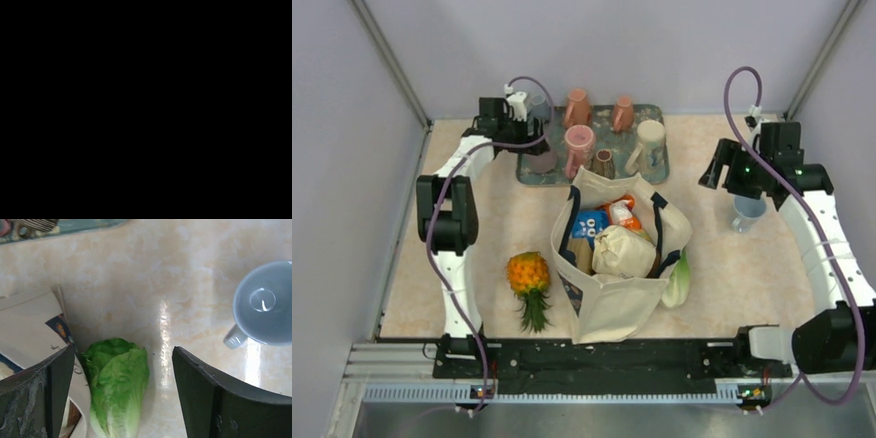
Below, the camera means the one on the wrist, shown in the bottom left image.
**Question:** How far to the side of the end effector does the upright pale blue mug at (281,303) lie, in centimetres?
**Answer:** 19.8 cm right.

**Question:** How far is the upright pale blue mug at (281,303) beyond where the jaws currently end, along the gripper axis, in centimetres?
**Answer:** Around 10.9 cm.

